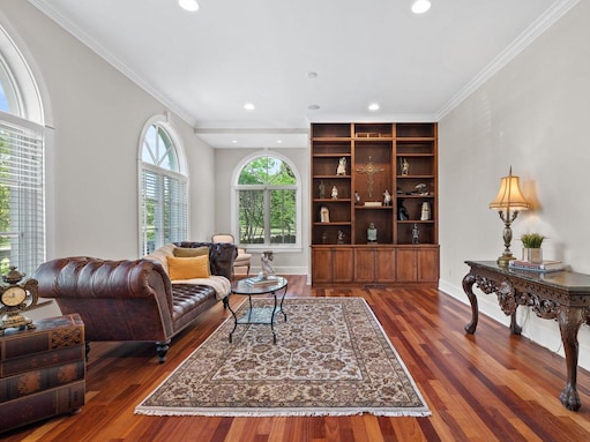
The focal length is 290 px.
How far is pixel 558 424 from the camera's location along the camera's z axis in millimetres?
1477

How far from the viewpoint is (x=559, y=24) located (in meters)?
2.30

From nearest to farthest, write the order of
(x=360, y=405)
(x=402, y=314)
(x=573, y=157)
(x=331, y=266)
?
(x=360, y=405) → (x=573, y=157) → (x=402, y=314) → (x=331, y=266)

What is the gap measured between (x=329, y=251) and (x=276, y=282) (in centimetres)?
222

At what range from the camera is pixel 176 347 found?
8.96 feet

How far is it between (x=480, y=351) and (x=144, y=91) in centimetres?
479

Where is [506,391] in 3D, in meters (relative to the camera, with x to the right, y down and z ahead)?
(1.41, 1.13, 1.80)

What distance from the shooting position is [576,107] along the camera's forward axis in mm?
2142

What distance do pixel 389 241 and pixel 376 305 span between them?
1.71 metres

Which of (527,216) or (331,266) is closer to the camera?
(527,216)

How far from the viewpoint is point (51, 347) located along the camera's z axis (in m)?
1.76

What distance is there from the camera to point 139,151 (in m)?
3.85

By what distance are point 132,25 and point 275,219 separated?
4.30 m

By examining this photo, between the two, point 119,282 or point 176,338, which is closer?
point 119,282

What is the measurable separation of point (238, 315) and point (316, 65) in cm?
300

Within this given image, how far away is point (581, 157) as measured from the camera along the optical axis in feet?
6.88

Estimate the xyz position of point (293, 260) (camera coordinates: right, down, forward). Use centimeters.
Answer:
(1, 88, 653)

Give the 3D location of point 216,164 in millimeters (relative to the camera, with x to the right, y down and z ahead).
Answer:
(-1697, -1248, 6704)

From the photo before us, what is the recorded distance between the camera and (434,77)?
358cm

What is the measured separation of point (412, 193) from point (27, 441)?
5149 millimetres

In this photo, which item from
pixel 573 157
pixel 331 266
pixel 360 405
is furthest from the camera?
pixel 331 266

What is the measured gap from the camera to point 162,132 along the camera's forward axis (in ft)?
15.5

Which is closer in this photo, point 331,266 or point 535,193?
point 535,193
